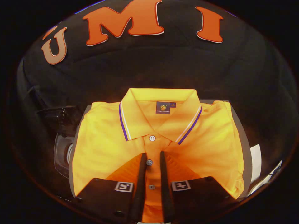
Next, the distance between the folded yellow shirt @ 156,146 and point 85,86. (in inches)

roughly 25.6in

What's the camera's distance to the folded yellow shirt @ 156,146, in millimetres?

169mm, roughly.

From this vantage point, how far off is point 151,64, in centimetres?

The depth is 47.5cm.

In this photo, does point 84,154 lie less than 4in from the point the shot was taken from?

nope

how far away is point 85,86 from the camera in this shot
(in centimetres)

56.7cm, roughly.

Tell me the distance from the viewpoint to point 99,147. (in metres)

Point 99,147 sits about 0.172m away.

